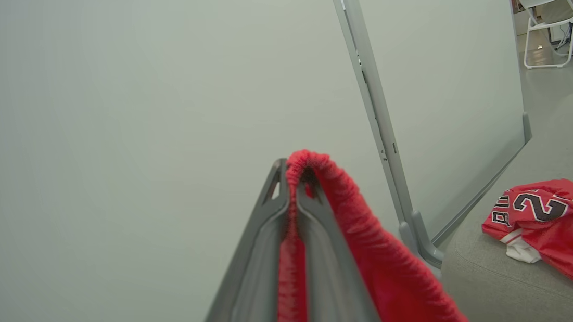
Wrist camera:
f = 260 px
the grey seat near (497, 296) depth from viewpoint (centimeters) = 47
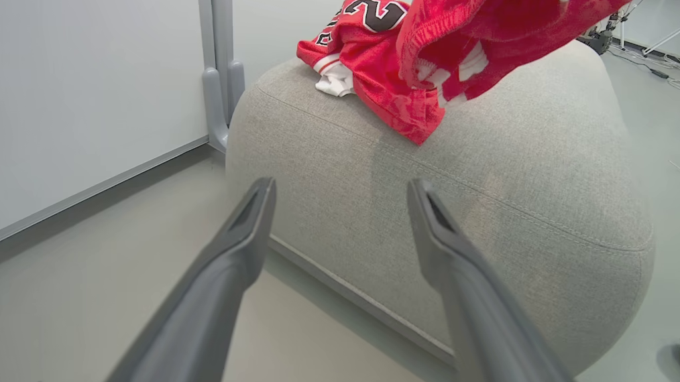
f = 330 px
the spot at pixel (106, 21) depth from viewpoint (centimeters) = 46
